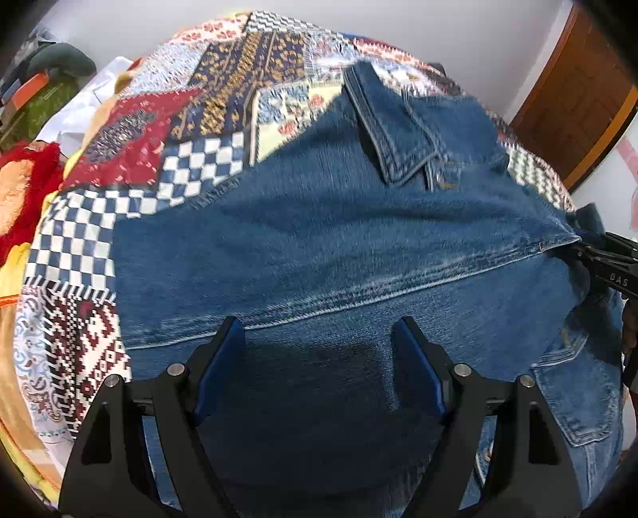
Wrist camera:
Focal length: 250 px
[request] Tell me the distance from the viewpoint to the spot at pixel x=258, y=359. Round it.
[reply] roughly 5 inches
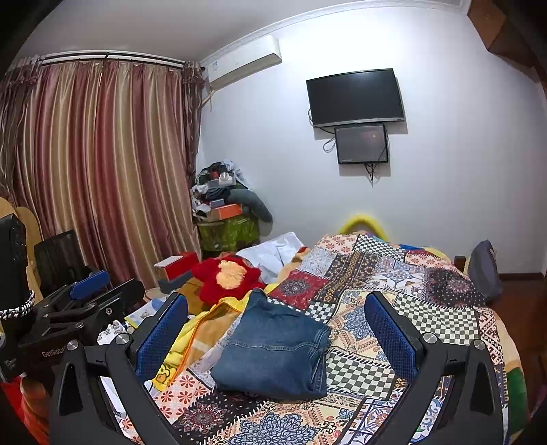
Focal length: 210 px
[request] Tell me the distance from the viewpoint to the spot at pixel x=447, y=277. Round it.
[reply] roughly 22 inches
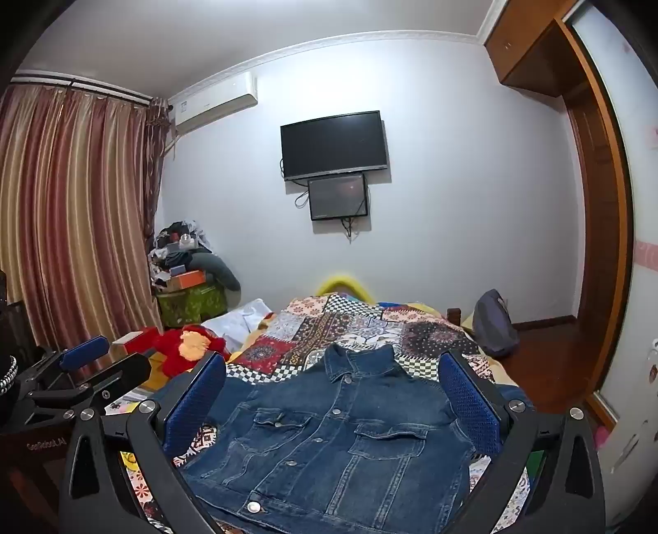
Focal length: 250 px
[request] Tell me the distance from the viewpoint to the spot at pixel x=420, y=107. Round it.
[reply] roughly 58 inches
